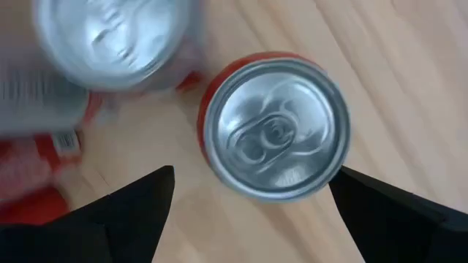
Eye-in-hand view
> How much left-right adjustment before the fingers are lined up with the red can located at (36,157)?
left by 143 mm
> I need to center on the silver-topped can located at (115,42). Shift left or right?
left
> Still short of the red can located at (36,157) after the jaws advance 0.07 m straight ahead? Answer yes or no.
no
